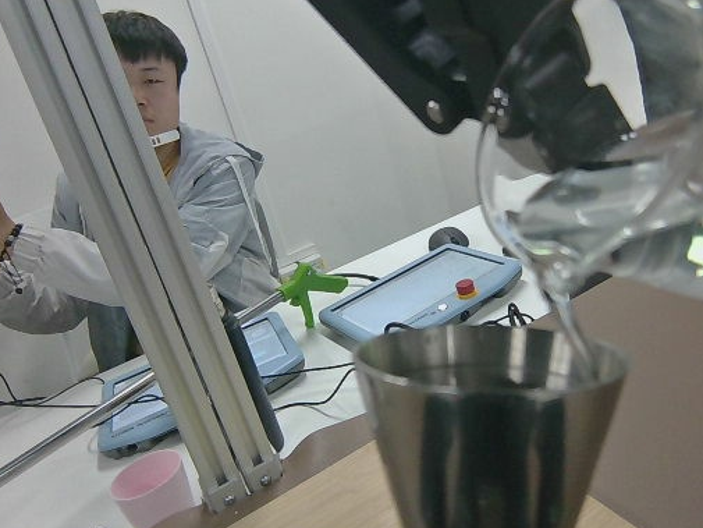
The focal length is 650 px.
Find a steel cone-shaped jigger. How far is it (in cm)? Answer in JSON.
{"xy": [493, 453], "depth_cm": 10.6}
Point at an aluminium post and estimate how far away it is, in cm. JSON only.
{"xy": [117, 216], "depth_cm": 48.1}
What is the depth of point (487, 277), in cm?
105.4
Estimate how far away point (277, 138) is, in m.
2.535
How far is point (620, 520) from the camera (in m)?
0.429
